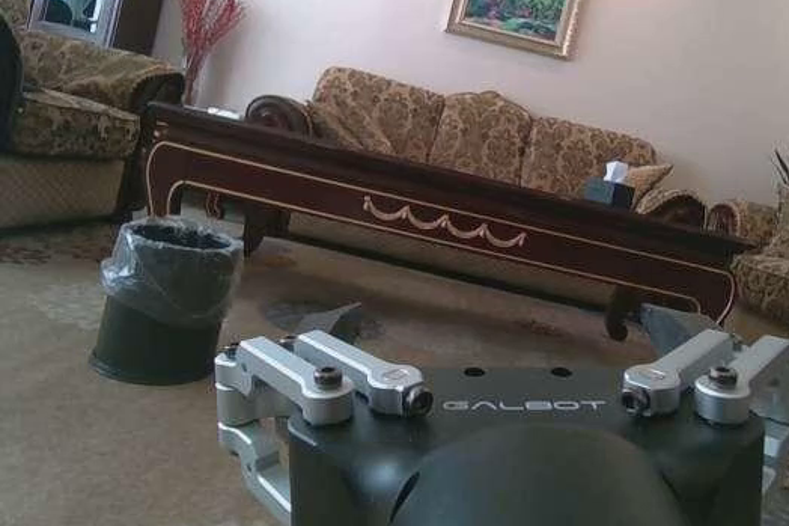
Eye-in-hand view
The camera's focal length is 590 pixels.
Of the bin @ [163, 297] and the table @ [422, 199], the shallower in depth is the bin.
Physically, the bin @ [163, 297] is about 1 foot in length.
